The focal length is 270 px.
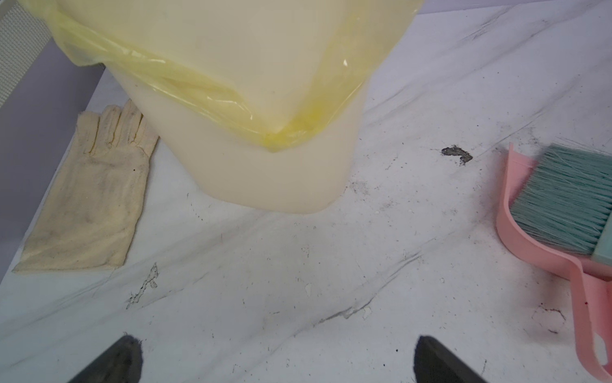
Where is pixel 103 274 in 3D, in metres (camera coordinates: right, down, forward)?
(-0.221, 0.084, 0.276)

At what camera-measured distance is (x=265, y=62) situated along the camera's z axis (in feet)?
0.457

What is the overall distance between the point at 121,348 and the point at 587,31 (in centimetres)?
63.6

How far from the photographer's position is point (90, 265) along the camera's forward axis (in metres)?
0.274

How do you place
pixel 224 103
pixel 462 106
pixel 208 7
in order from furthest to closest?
pixel 462 106 > pixel 224 103 > pixel 208 7

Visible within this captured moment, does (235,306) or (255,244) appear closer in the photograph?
(235,306)

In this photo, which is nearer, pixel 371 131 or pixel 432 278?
pixel 432 278

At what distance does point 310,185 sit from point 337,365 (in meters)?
0.145

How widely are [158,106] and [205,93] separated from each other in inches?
2.19

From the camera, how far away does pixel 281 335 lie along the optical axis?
0.245 metres

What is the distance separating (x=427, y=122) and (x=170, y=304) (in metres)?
0.358

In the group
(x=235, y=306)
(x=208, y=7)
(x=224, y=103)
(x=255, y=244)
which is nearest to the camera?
(x=208, y=7)

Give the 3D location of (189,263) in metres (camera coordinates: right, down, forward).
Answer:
(-0.124, 0.072, 0.280)

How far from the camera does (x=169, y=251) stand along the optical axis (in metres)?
0.287

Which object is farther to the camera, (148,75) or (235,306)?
(235,306)

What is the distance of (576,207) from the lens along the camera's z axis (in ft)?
0.938

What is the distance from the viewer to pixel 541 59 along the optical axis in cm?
41.4

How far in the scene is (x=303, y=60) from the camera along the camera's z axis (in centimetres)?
13.8

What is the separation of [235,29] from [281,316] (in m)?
0.219

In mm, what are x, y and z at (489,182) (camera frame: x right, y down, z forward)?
(198, -9, 321)

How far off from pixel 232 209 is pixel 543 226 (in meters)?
0.309

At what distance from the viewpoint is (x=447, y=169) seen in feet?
1.081

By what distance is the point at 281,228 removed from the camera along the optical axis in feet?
0.975
